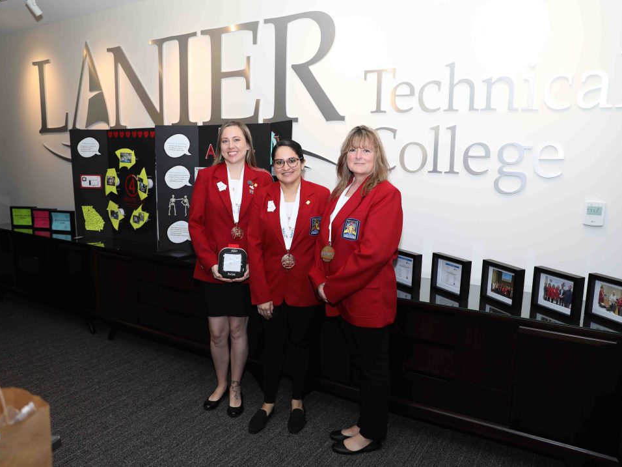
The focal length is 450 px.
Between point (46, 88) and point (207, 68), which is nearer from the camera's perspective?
point (207, 68)

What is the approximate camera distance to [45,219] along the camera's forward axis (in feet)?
13.3

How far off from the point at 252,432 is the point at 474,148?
1.99 m

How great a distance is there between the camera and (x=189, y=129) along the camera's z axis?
10.2 feet

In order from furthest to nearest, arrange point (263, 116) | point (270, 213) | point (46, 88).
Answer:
1. point (46, 88)
2. point (263, 116)
3. point (270, 213)

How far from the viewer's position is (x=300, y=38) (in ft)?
9.94

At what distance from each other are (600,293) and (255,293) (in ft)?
5.35

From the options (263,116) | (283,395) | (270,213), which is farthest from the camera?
(263,116)

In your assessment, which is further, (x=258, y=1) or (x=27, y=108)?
(x=27, y=108)

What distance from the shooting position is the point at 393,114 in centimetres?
278

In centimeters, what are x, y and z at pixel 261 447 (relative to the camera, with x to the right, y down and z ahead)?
(-25, 108, 224)

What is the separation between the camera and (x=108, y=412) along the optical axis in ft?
8.31

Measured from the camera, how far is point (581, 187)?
2336 mm

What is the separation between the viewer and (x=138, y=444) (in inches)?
88.7

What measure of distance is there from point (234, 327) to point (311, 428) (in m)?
0.69

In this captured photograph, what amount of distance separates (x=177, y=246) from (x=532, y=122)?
2435 mm

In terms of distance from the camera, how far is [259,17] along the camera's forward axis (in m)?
3.17

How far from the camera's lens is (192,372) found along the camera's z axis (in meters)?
3.05

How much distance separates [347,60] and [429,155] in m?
0.83

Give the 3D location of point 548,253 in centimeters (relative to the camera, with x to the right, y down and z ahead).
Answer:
(130, 11, 246)

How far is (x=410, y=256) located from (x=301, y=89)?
4.61ft

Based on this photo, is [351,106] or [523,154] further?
[351,106]

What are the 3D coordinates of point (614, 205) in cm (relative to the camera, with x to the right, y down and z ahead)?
(153, -14, 227)
